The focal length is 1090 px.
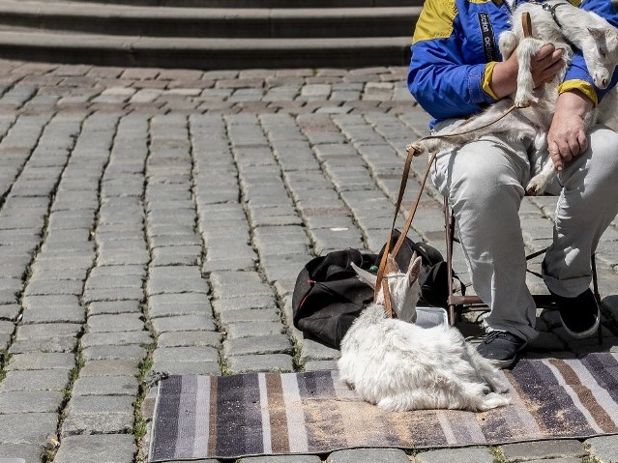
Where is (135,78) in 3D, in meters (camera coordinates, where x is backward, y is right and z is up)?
(-9.67, -1.52, 1.35)

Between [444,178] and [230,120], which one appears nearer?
[444,178]

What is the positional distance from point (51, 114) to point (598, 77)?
18.2 ft

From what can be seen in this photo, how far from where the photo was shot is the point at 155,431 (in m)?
3.42

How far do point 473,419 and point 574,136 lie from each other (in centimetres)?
110

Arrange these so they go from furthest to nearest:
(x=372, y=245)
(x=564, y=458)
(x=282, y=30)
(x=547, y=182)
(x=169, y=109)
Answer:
(x=282, y=30) > (x=169, y=109) > (x=372, y=245) > (x=547, y=182) > (x=564, y=458)

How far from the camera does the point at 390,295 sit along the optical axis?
368 centimetres

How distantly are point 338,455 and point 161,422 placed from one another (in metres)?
0.61

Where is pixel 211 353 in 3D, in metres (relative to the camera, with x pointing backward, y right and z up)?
(-4.16, -0.37, -0.46)

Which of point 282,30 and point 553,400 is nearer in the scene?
point 553,400

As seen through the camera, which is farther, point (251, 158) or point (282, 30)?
point (282, 30)

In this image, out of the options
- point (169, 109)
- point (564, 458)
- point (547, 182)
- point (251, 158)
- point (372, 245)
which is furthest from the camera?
point (169, 109)

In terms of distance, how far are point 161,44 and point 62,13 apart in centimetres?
119

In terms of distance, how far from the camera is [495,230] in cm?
385

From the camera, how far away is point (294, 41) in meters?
10.1

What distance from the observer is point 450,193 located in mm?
3931

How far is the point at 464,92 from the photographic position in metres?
4.05

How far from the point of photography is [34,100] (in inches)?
352

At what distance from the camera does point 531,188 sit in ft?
12.8

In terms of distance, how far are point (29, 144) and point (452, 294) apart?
14.2ft

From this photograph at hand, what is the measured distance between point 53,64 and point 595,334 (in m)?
7.15

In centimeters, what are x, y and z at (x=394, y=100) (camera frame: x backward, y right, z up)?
(-893, 70, 108)

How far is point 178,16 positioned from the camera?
10.2 metres
